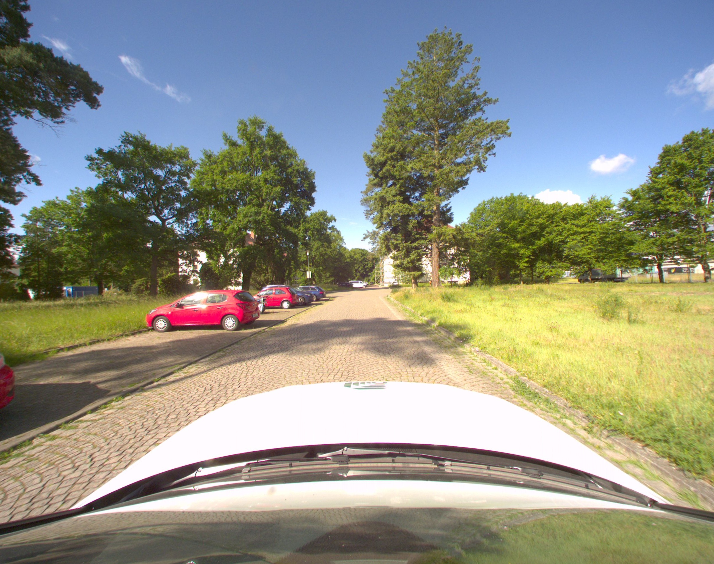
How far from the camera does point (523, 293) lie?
19.2m

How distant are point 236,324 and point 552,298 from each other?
1565 centimetres

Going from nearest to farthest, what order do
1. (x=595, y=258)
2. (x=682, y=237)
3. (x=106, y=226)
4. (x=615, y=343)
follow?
1. (x=615, y=343)
2. (x=682, y=237)
3. (x=106, y=226)
4. (x=595, y=258)

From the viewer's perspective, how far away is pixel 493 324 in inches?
302

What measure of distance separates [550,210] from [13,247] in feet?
233

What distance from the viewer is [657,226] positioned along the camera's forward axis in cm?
2087

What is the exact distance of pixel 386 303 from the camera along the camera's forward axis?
19069 mm

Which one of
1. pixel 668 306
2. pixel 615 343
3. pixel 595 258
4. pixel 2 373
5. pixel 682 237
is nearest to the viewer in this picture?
pixel 2 373

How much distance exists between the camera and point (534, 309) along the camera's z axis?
11.4 m

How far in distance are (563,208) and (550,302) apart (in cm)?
2491

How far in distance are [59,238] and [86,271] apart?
20.4 feet

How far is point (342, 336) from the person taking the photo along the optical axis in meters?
7.45

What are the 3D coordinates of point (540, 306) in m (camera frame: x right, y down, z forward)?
(7.99, 1.16, 12.00)

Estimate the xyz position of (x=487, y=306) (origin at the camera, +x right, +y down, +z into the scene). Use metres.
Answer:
(5.99, 1.24, 12.76)

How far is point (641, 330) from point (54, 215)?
199 ft

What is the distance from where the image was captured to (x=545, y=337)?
6.20m

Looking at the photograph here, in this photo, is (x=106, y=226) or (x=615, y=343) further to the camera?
(x=106, y=226)

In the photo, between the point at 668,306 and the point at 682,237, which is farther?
the point at 682,237

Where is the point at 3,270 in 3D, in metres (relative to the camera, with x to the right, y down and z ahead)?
(-46.79, -1.30, 34.88)

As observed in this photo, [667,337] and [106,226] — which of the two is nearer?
[667,337]

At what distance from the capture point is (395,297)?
2274 centimetres

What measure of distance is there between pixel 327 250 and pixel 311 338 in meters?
68.5

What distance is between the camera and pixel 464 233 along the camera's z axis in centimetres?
2544
